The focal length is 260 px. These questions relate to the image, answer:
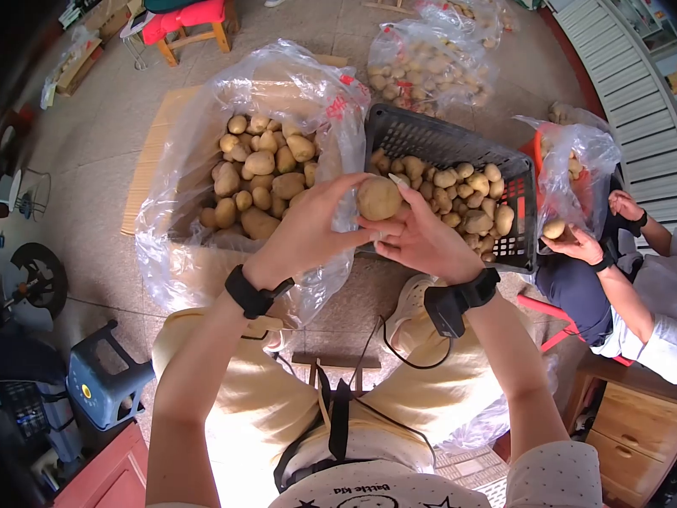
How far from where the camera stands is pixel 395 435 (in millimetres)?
373

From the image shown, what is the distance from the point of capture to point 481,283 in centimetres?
26.3

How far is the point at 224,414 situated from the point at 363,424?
0.25m

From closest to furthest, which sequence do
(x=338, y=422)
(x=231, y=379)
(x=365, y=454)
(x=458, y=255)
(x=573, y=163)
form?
(x=458, y=255) → (x=231, y=379) → (x=365, y=454) → (x=338, y=422) → (x=573, y=163)

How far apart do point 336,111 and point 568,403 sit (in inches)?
69.86

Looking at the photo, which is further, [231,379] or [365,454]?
[365,454]

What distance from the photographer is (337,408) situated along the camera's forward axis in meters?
0.43

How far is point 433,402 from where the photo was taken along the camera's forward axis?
36.8 cm

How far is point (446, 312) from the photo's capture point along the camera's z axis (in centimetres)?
26.6

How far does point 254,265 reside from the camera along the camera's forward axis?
24.3 cm

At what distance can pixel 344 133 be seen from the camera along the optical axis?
0.46 meters

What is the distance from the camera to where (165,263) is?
1.534ft

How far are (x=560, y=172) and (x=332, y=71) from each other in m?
0.64

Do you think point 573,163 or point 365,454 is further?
point 573,163

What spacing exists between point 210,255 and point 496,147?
2.348 ft

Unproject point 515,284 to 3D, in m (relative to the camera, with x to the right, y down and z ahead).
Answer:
(0.675, 0.111, 0.828)

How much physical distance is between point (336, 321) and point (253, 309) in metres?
0.55

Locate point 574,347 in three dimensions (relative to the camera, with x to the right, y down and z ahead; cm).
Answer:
(122.7, 47.6, 87.3)

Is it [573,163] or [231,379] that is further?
[573,163]

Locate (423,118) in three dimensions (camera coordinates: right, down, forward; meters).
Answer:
(0.191, -0.321, 0.527)

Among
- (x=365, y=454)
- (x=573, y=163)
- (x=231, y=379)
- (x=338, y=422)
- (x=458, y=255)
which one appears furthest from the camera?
(x=573, y=163)

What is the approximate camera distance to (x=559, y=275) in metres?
0.46

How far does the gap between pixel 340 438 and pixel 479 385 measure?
0.786 ft
